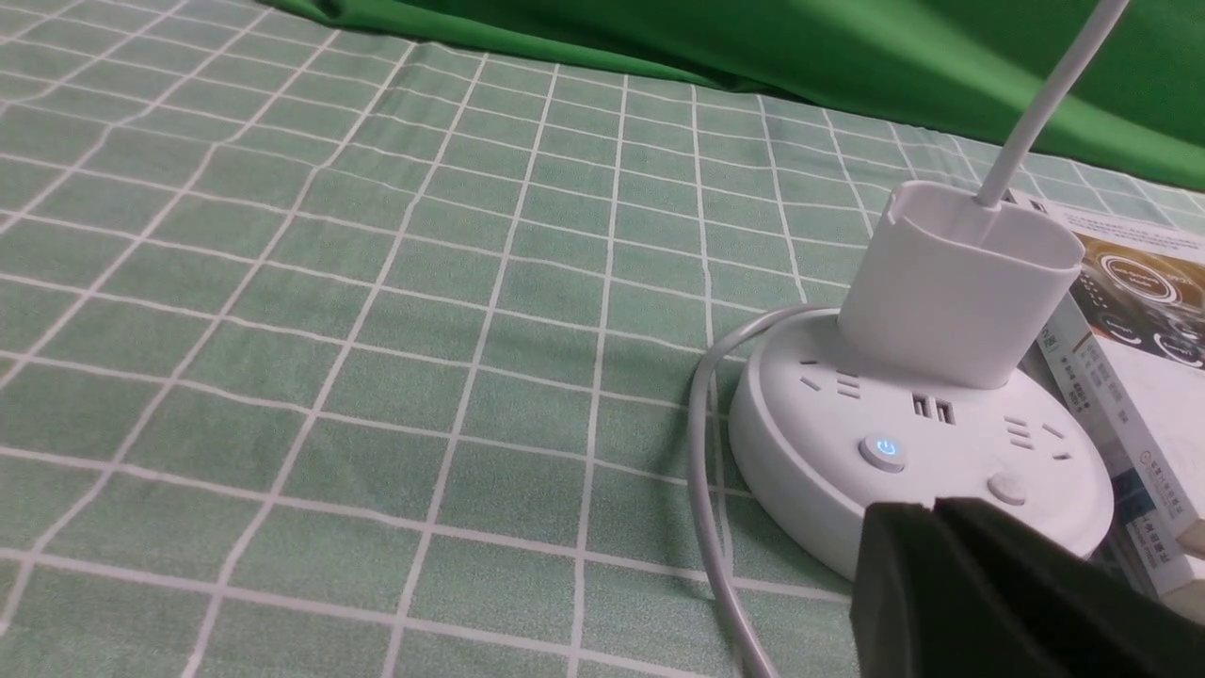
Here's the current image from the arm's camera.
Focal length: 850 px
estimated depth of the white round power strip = 28.9 centimeters
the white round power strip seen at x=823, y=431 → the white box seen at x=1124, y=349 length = 15.5 centimeters
